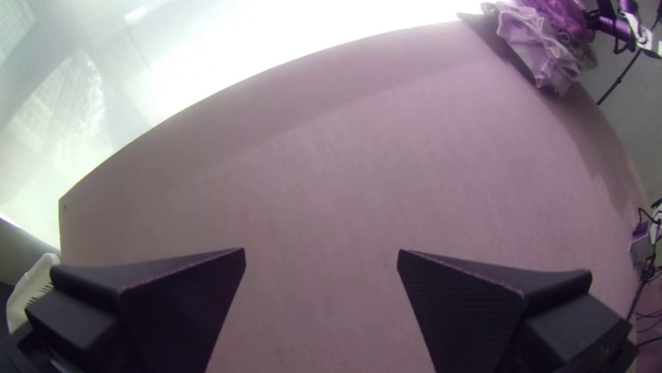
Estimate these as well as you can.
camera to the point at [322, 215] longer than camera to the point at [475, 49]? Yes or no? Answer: no
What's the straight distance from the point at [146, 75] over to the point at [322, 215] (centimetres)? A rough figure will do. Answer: 40
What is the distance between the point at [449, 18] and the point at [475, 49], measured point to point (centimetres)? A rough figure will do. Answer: 12
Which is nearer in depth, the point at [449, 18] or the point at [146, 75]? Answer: point at [146, 75]
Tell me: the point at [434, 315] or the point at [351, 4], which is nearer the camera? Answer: point at [434, 315]
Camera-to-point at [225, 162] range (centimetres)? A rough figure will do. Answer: 29
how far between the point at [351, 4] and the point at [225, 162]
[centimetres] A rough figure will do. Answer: 42
